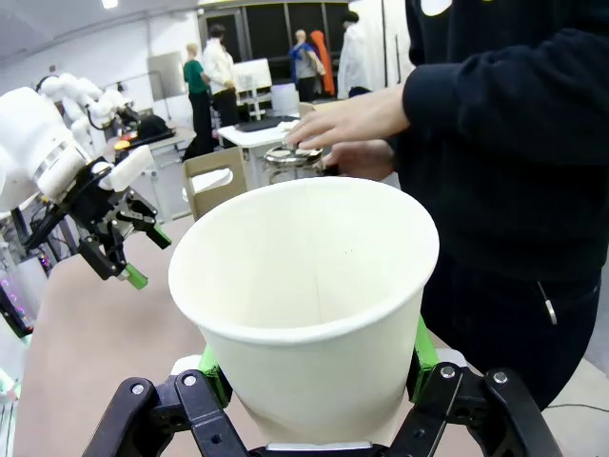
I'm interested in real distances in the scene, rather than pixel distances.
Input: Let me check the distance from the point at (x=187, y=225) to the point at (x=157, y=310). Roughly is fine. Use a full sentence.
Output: Measured in 3D, the distance from the point at (x=187, y=225) to the point at (x=157, y=310) is 13 inches.
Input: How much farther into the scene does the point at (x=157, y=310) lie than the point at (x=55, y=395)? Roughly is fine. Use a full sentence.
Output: Along the depth axis, the point at (x=157, y=310) lies beyond the point at (x=55, y=395) by 6 inches.
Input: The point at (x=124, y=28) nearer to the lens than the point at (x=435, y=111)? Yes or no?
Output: no
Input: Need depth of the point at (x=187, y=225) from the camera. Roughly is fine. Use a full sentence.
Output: The z-distance from the camera to the point at (x=187, y=225) is 32 inches.
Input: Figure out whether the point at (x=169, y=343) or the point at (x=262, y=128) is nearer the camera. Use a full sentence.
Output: The nearer to the camera, of the point at (x=262, y=128) and the point at (x=169, y=343), is the point at (x=169, y=343).
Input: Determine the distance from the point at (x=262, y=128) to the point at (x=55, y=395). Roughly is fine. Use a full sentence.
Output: The point at (x=262, y=128) and the point at (x=55, y=395) sit about 63 inches from each other.
